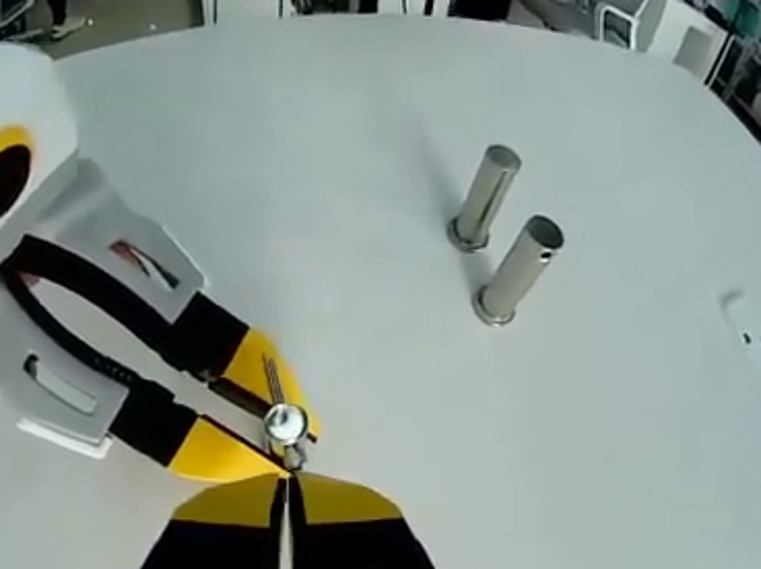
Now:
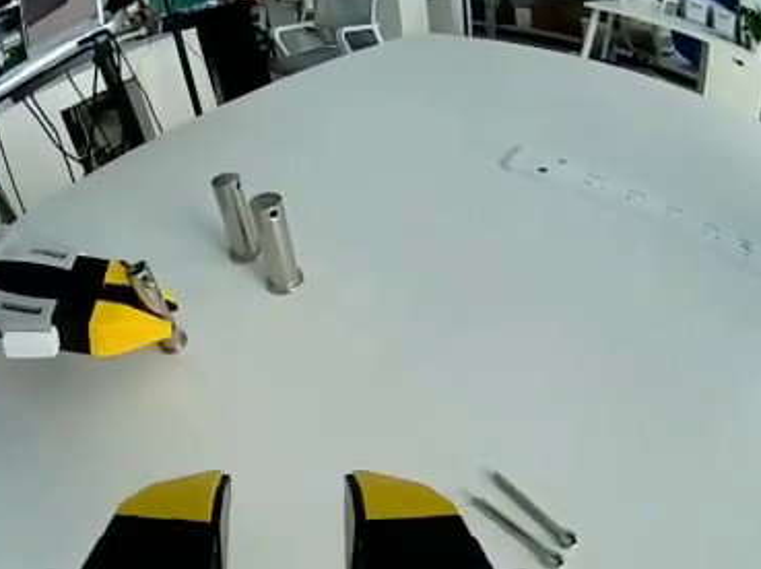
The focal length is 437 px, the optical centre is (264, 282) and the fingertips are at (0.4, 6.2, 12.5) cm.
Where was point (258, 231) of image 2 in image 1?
[510, 244]
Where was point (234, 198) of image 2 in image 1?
[500, 183]
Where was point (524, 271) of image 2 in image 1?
[684, 453]
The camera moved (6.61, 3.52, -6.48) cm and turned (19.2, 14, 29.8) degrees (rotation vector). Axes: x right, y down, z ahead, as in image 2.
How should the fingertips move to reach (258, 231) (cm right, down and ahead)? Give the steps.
Same point in image 1: (510, 244)
Lens distortion: too large to triangulate
Depth by eye ≈ 26.4 cm
Right of the camera = (x − centre x) × depth / focal length = (258 − 264) × 26.4 / 437 = -0.4 cm
Down from the camera = (y − centre y) × depth / focal length = (231 − 282) × 26.4 / 437 = -3.1 cm
From the fingertips = (right, down, depth) − fingertips = (-0.4, -3.1, 26.4) − (0.4, 6.2, 12.5) = (-0.8, -9.3, 13.9) cm
Between the fingers? no
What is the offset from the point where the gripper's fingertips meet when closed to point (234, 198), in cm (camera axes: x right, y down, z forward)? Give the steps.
Same point in image 1: (500, 183)
Lens distortion: too large to triangulate
Depth by eye ≈ 29.0 cm
Right of the camera = (x − centre x) × depth / focal length = (234 − 264) × 29.0 / 437 = -2.0 cm
Down from the camera = (y − centre y) × depth / focal length = (198 − 282) × 29.0 / 437 = -5.6 cm
From the fingertips = (right, down, depth) − fingertips = (-2.0, -5.6, 29.0) − (0.4, 6.2, 12.5) = (-2.4, -11.8, 16.5) cm
Between the fingers? no
